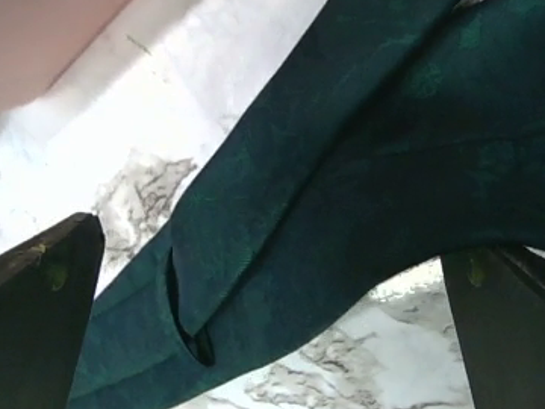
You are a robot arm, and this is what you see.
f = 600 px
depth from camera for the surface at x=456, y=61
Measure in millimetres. Estimated at 143 millimetres.
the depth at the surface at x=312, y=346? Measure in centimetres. It's about 22.2 centimetres away.
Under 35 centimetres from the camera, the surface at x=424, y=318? yes
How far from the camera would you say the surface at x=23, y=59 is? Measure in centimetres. Close to 20.4 centimetres.
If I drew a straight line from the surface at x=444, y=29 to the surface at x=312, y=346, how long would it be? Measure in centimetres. My estimate is 12.6 centimetres.
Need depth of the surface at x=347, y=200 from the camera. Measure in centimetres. The depth is 17.4 centimetres.
